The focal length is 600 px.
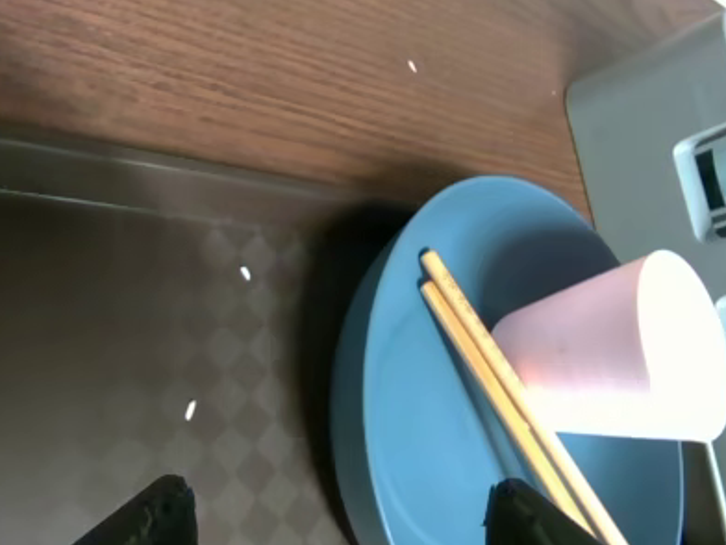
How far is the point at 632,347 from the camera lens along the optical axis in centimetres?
22.3

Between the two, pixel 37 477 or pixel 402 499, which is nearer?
pixel 37 477

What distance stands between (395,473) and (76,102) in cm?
18.3

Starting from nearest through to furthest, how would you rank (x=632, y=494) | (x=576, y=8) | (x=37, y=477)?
1. (x=37, y=477)
2. (x=632, y=494)
3. (x=576, y=8)

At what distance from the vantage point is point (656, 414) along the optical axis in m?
0.225

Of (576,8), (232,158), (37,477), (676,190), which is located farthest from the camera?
(576,8)

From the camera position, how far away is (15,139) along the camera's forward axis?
0.178m

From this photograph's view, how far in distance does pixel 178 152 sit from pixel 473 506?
0.640ft

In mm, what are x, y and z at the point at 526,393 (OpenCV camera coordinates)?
(70, 53, 261)

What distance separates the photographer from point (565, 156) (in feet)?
1.328

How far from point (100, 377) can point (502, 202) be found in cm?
18.0

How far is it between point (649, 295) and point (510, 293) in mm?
84

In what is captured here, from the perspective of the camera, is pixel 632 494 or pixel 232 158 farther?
pixel 632 494

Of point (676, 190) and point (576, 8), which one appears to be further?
point (576, 8)

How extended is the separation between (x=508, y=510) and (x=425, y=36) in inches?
11.94

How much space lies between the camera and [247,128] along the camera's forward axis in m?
0.247

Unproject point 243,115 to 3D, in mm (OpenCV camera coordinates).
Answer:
(-49, -64, 248)

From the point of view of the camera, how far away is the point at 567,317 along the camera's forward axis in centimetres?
25.1

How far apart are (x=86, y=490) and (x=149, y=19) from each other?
0.172m

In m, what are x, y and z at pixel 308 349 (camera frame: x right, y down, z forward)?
(-0.022, 0.030, 0.234)

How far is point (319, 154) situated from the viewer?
10.56 inches

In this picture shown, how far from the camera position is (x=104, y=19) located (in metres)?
0.219

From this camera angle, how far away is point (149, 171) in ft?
0.669
